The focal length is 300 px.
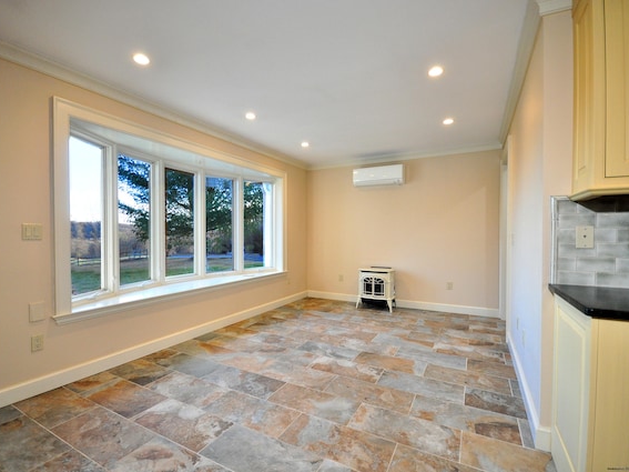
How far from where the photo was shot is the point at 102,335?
253 cm

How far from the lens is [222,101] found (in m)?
2.88

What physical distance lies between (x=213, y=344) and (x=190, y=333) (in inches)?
14.1

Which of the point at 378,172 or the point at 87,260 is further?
the point at 378,172

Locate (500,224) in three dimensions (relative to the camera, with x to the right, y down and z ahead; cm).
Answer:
(254, -15, 420)

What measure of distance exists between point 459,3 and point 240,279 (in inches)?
141

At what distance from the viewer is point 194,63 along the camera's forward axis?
2240 millimetres

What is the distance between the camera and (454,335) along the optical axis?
3551mm

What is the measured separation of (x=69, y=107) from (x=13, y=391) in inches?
83.4

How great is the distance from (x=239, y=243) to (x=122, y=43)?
301 cm

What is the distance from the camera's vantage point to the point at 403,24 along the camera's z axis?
6.12 ft

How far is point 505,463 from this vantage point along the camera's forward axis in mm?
1573

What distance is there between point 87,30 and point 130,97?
2.92 ft

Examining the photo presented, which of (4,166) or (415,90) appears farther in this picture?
(415,90)

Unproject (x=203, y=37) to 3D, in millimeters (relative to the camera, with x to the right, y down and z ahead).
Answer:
(-733, -1306, 1942)

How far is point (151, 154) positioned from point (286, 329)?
8.70 feet

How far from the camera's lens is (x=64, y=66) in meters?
2.22

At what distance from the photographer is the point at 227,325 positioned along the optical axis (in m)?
3.85

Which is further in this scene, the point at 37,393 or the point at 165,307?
the point at 165,307

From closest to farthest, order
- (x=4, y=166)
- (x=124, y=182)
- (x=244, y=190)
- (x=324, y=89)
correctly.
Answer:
(x=4, y=166), (x=324, y=89), (x=124, y=182), (x=244, y=190)

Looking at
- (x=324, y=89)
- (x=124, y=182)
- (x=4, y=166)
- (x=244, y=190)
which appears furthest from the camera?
(x=244, y=190)

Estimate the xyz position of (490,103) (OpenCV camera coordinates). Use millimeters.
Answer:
(1722, -1294, 3008)

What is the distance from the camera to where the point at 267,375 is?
2509mm
